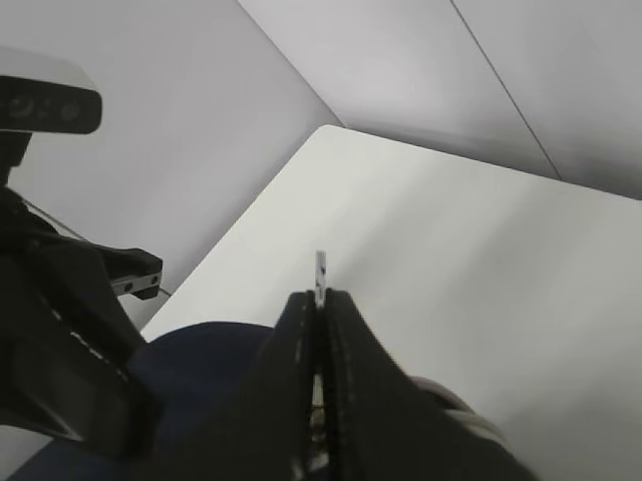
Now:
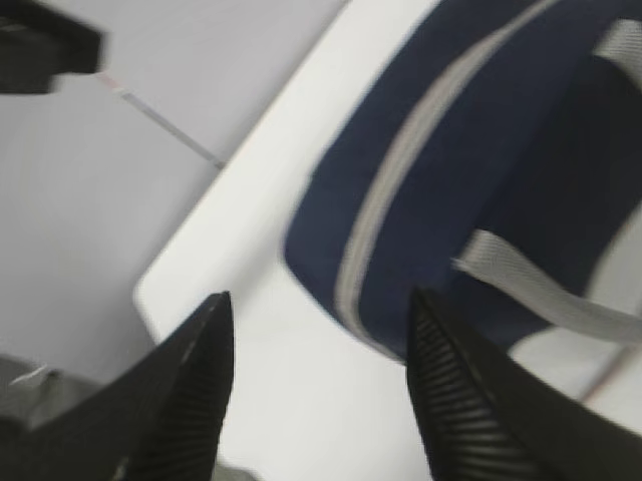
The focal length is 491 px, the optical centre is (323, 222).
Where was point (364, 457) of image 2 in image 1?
out of view
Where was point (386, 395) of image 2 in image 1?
out of view
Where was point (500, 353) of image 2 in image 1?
on the gripper
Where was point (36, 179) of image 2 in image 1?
out of view
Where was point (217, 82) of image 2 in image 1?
[183, 199]
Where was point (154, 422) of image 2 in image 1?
on the gripper
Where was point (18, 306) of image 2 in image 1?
out of view
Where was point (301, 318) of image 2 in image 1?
out of view
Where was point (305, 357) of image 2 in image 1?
out of view
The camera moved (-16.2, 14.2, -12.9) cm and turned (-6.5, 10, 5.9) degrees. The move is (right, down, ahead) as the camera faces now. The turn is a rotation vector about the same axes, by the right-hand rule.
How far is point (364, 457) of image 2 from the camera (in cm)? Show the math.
Match in image 1: out of view, so can't triangulate
Depth by eye ≈ 41.3 cm
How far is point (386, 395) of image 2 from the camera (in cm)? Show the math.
Match in image 1: out of view, so can't triangulate
Depth by eye ≈ 42.9 cm
